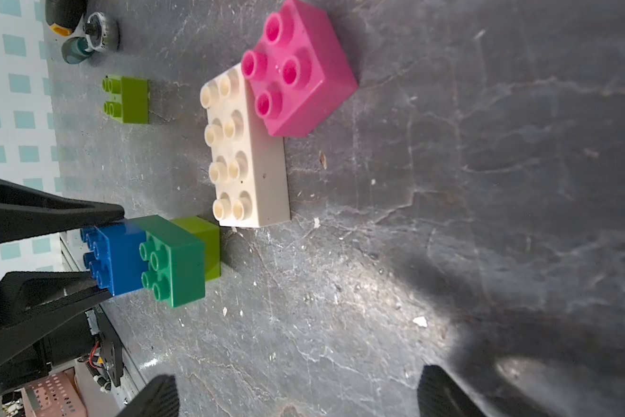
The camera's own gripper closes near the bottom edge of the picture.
Please give the horizontal and the vertical move that line up the jaws with the pink square brick.
=> The gripper is lined up with the pink square brick once it moves 1 millimetre right and 82 millimetres up.
